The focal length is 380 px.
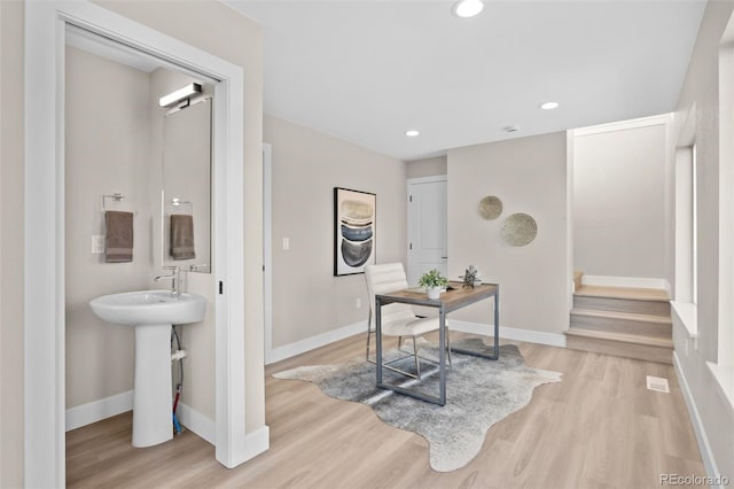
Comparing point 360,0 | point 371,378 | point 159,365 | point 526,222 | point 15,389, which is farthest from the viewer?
point 526,222

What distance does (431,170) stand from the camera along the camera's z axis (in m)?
5.58

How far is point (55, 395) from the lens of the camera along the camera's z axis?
137 cm

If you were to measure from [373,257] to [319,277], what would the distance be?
1038mm

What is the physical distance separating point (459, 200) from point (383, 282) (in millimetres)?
2022

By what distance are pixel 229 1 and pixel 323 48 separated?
605 mm

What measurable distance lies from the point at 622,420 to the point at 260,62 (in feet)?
10.5

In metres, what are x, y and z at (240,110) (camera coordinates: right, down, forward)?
(-0.68, -0.71, 2.04)

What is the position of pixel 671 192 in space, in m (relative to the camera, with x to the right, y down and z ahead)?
(3.21, -0.55, 4.05)

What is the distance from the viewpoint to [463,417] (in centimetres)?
257

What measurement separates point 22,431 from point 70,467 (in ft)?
3.27

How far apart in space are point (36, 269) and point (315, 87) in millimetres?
2246

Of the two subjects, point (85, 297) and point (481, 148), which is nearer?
point (85, 297)

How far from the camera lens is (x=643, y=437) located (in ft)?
7.59

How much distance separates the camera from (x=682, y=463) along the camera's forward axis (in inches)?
81.1

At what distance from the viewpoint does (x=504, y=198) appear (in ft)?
15.3

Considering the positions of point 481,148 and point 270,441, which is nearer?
point 270,441

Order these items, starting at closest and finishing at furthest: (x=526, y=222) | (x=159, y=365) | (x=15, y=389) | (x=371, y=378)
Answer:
(x=15, y=389)
(x=159, y=365)
(x=371, y=378)
(x=526, y=222)

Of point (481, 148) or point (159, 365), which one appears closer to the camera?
point (159, 365)

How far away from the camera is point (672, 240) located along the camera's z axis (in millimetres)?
3840

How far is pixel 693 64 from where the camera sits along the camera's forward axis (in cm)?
244

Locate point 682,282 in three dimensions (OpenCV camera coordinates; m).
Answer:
(2.75, 0.33, 3.34)

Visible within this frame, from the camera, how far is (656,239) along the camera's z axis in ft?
17.0
